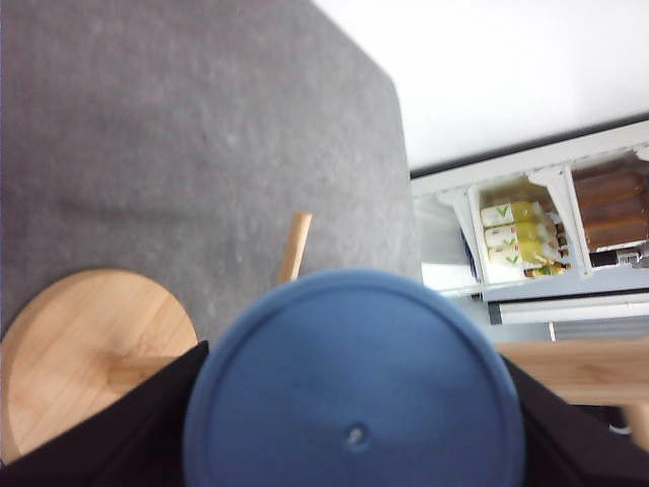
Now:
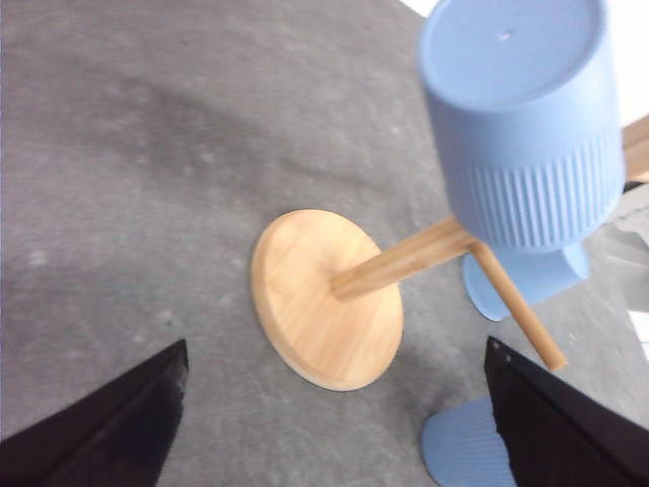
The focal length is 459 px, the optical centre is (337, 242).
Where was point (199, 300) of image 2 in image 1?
out of view
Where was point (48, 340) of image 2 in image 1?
out of view
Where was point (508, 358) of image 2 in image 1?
on the gripper
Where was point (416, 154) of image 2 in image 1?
[252, 169]
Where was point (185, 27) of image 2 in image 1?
out of view
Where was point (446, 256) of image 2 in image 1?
hidden
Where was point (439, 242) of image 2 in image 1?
hidden
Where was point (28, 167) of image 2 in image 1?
out of view
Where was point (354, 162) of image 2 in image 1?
[169, 192]
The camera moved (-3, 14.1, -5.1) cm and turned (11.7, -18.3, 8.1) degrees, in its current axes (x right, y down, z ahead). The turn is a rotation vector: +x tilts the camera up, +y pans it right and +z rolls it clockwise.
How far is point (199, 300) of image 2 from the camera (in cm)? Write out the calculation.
Same point in image 1: out of view, so can't triangulate
Depth by eye ≈ 31.4 cm
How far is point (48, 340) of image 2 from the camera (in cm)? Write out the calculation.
Same point in image 1: out of view, so can't triangulate
Depth by eye ≈ 24.8 cm
